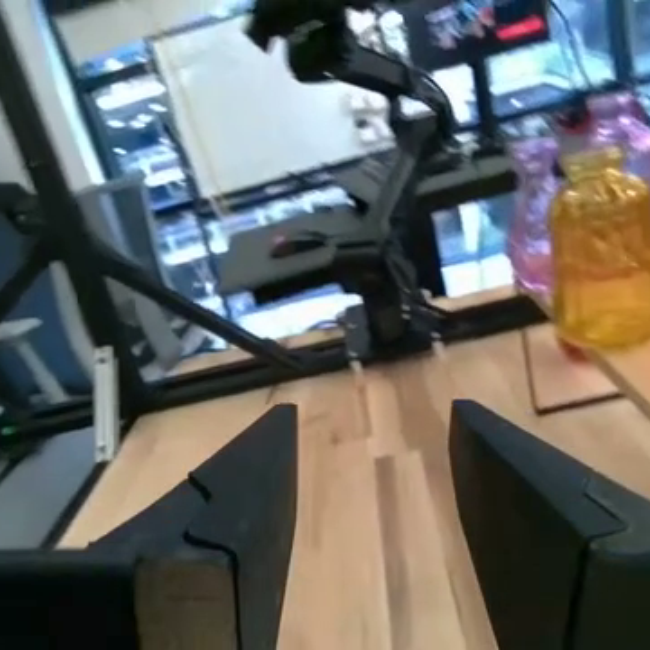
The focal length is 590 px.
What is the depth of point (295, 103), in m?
3.245
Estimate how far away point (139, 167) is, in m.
3.409
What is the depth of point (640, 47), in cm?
242.5
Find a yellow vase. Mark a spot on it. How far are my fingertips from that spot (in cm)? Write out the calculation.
Where the fingertips would meet: at (377, 427), depth: about 10.9 cm
Yellow vase: at (611, 300), depth: about 32.2 cm
Forward = object depth - fingertip depth = 32.2 - 10.9 = 21.3 cm
Right of the fingertips: about 14.9 cm
Down from the fingertips: about -3.3 cm
Distance = sqrt(forward^2 + right^2 + down^2) = sqrt(21.3^2 + 14.9^2 + (-3.3)^2) = 26.2 cm
